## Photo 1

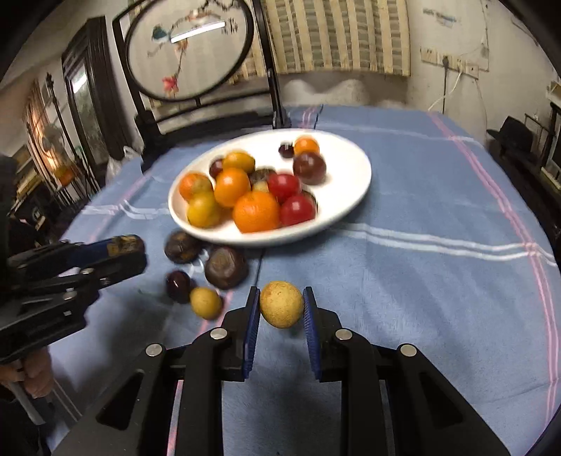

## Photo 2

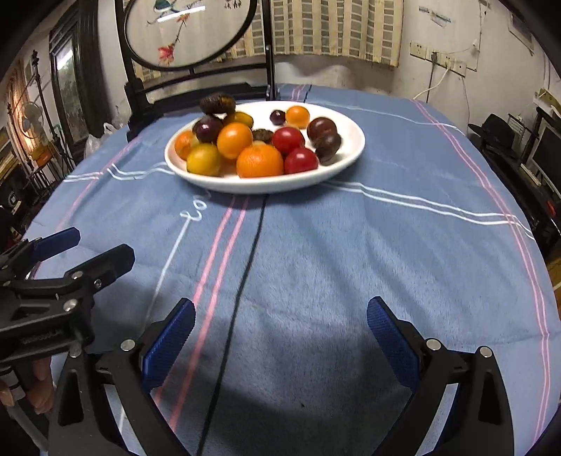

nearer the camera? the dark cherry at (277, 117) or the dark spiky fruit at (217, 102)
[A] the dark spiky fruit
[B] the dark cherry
A
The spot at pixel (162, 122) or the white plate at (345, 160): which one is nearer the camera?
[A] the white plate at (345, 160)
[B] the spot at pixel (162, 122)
A
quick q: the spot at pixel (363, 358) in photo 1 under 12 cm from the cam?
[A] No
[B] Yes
B
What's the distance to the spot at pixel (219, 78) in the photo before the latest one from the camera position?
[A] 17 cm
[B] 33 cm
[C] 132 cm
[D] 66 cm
B
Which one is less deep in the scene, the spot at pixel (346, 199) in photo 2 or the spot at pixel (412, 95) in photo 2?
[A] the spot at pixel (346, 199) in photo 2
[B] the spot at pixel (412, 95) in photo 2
A
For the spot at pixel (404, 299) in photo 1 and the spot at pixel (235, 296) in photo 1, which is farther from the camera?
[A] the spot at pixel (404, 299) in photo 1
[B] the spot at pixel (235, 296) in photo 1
B
